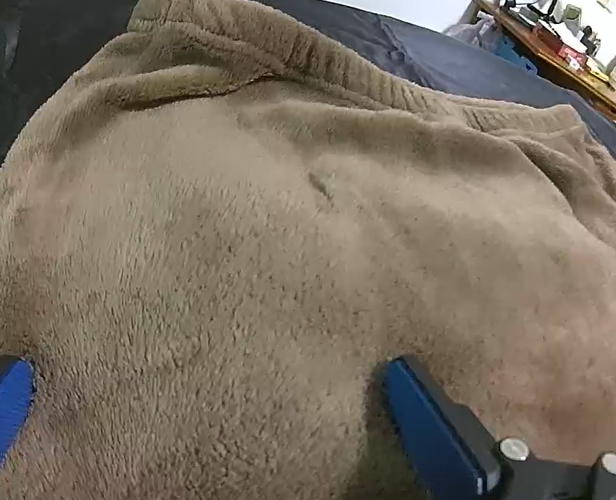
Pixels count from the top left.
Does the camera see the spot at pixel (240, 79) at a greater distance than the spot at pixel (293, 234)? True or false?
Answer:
True
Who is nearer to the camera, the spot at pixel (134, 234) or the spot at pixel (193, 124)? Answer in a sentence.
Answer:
The nearer to the camera, of the spot at pixel (134, 234) and the spot at pixel (193, 124), is the spot at pixel (134, 234).
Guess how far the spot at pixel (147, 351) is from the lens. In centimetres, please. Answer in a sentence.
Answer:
The spot at pixel (147, 351) appears at a camera distance of 10.4cm.
